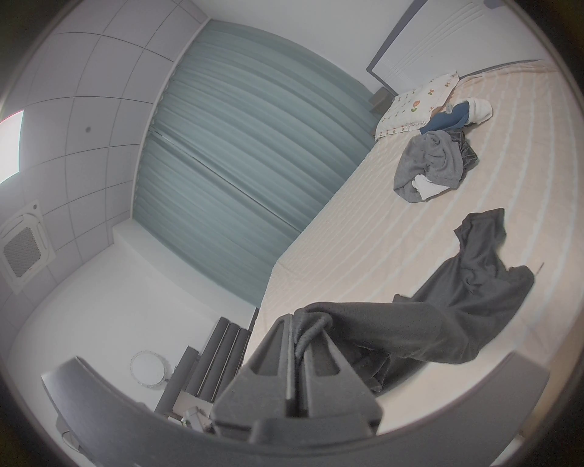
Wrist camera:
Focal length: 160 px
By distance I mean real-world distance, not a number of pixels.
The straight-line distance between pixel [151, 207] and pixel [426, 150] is 10.2 feet.
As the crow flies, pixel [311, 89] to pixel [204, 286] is 9.8 feet.
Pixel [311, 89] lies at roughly 4.0 feet from the camera.
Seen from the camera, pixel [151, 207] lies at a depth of 6.5 feet.
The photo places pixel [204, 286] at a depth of 7.5 feet.
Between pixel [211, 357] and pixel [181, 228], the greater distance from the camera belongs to pixel [181, 228].
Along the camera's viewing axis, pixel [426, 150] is 1.1 feet out.
